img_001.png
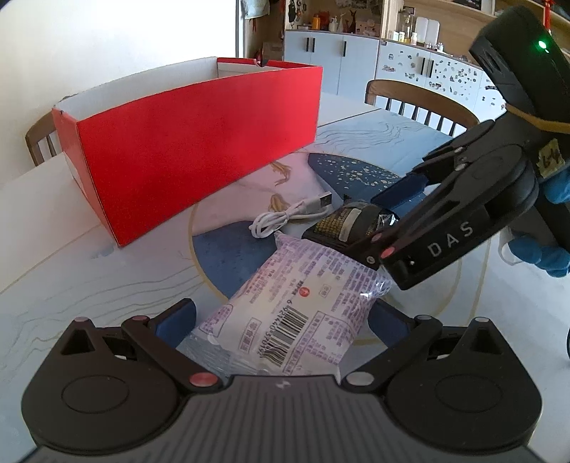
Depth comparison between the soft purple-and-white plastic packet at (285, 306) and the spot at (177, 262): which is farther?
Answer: spot at (177, 262)
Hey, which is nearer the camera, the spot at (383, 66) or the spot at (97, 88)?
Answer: spot at (97, 88)
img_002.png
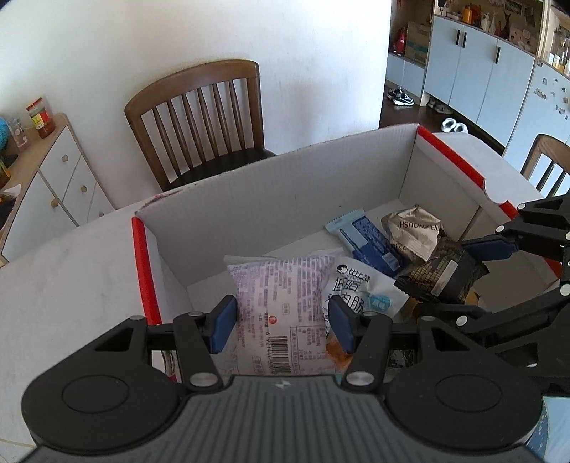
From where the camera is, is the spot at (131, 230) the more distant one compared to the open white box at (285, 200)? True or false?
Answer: true
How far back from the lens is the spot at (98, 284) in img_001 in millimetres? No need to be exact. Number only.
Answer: 163
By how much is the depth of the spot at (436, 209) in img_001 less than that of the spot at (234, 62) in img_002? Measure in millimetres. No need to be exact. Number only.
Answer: 611
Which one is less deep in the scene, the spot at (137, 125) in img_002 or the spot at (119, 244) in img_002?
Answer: spot at (119, 244) in img_002
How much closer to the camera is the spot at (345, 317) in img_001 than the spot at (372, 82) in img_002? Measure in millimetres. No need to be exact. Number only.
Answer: 880
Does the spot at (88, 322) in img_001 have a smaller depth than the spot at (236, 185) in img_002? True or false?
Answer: true
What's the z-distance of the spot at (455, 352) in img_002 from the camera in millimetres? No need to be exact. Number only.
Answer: 61
